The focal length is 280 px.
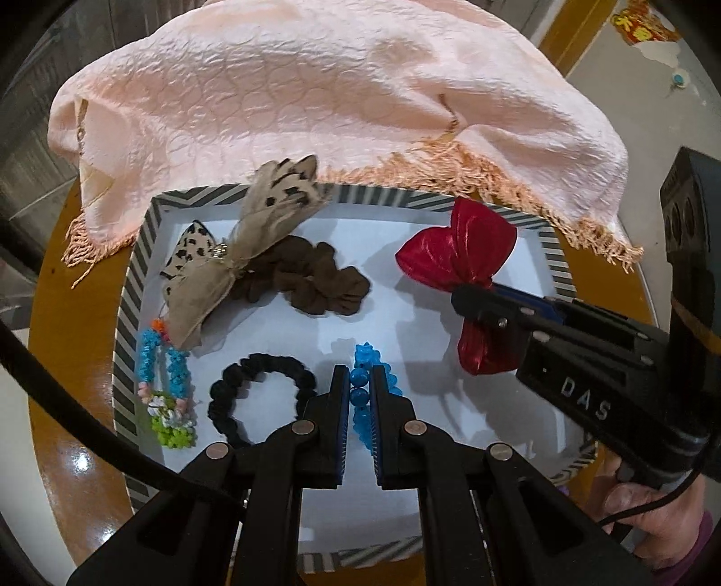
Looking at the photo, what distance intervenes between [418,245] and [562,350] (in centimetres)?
9.7

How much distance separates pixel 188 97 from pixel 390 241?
21.5 cm

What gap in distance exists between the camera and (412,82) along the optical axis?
0.206 metres

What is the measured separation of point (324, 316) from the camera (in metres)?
0.173

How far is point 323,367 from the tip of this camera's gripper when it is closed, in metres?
0.039

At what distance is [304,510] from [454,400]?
0.121 meters

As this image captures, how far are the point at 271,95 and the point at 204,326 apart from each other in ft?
0.626

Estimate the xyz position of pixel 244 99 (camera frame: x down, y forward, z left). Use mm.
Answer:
(-170, 170, 97)

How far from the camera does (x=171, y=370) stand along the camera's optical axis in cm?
13.1

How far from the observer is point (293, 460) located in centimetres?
6.4

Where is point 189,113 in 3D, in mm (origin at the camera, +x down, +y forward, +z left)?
(-165, 164, 150)

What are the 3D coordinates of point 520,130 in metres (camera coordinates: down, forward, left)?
(-0.186, 0.220, -0.172)

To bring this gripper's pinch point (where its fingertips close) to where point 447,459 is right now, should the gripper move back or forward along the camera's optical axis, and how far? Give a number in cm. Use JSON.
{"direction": "back", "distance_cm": 6.7}

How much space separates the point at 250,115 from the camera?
0.190 meters

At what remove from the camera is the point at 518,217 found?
0.683 feet

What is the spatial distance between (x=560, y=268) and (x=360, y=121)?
0.233 meters

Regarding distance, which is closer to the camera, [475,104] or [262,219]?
[262,219]

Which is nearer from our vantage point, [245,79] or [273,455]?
[273,455]

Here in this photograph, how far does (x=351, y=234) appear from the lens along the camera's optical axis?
0.196 metres

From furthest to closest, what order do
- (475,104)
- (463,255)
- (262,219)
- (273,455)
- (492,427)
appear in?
(475,104)
(492,427)
(463,255)
(262,219)
(273,455)

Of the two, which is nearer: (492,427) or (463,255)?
(463,255)

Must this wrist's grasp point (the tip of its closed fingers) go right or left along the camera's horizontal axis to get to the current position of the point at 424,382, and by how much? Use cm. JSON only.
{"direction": "right", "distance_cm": 4.1}

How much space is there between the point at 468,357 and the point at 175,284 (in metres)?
0.165

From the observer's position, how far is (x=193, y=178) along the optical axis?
0.189 meters

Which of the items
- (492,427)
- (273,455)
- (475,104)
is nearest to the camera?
(273,455)

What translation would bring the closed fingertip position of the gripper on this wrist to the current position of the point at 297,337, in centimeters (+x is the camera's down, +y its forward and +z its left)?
(-1.3, 3.4, 3.9)

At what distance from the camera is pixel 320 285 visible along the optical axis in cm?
14.4
